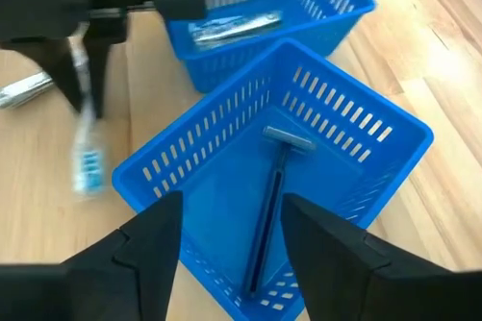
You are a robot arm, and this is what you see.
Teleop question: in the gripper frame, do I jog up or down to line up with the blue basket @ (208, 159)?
Down.

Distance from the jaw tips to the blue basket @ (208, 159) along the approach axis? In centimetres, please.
11.4 cm.

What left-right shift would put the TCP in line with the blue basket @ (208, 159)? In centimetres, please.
Left by 1.1 cm.

